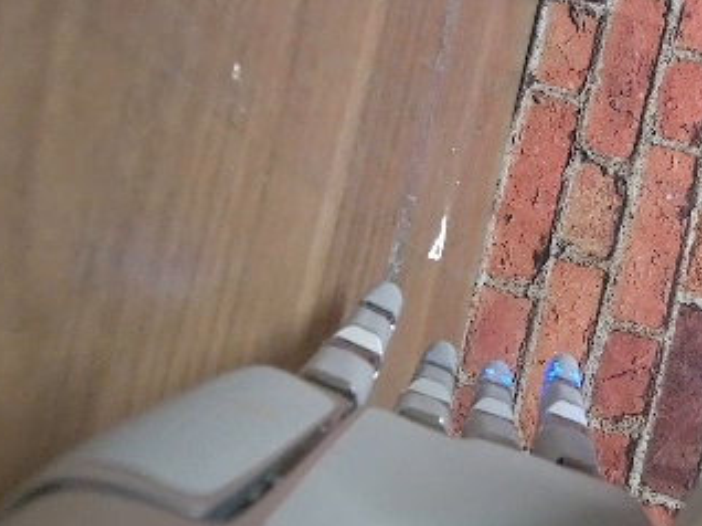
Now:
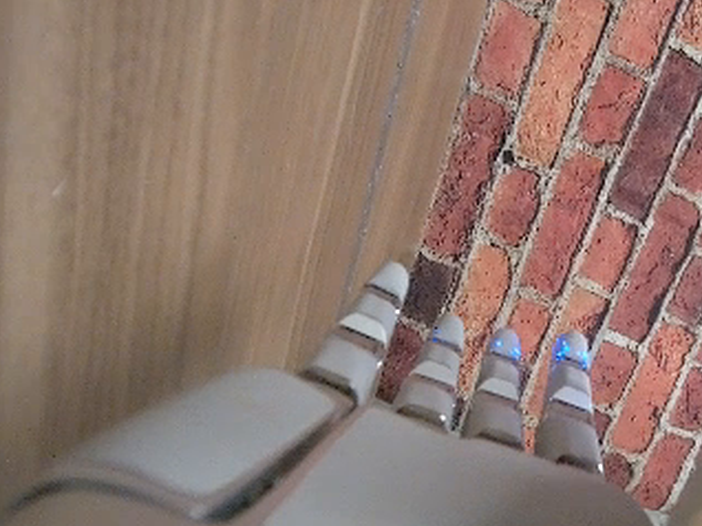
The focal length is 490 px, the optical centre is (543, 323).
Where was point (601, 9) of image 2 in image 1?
[595, 281]
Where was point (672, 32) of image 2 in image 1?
[675, 290]
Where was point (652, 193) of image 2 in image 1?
[689, 464]
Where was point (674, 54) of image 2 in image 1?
[682, 311]
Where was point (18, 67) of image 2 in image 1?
out of view
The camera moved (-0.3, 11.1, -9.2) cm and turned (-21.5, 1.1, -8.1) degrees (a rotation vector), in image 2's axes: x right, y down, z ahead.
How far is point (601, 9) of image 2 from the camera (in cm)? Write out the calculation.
Match in image 1: (595, 281)
Lens distortion: small, but non-square pixels can throw off triangulation
Depth by eye: about 56.1 cm
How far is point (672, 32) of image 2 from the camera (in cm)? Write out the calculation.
Match in image 1: (675, 290)
Lens distortion: small, but non-square pixels can throw off triangulation
Depth by eye: about 56.9 cm
